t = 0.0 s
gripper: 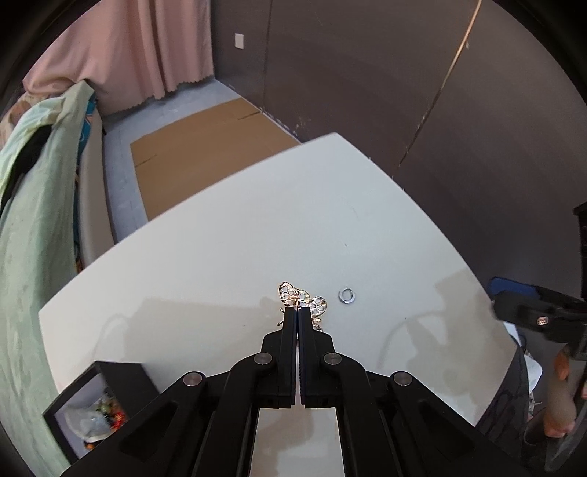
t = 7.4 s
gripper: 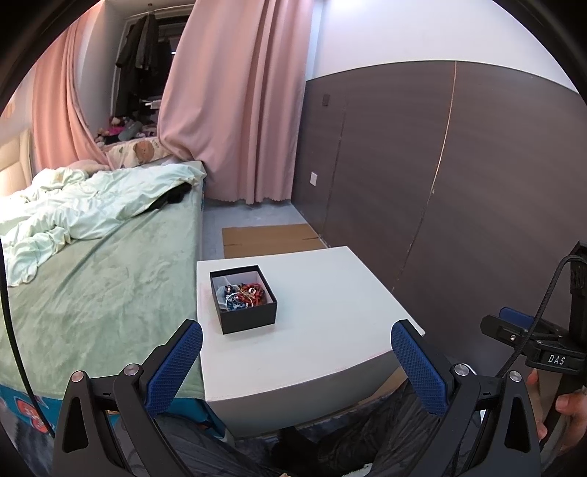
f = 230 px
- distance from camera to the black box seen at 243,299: 41.4 cm
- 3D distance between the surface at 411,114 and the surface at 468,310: 79.7 cm
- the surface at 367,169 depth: 106.6 cm
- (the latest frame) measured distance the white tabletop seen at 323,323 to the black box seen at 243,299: 16.4 cm
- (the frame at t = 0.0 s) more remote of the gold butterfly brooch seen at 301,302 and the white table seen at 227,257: The white table
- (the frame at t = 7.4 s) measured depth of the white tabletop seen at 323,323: 43.5 cm
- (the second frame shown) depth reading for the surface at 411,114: 72.0 cm
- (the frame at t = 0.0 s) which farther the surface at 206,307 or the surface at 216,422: The surface at 206,307
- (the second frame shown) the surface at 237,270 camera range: 45.9 cm
